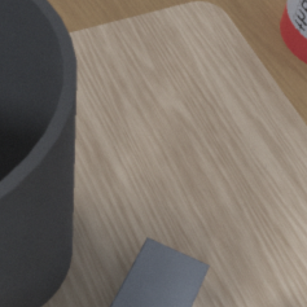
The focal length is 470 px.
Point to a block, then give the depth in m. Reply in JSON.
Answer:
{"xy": [153, 302], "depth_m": 0.170}

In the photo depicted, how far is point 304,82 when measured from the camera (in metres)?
0.26

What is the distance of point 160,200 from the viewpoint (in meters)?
0.21

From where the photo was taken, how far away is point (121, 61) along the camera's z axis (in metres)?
0.26

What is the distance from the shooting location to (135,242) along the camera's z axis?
203mm
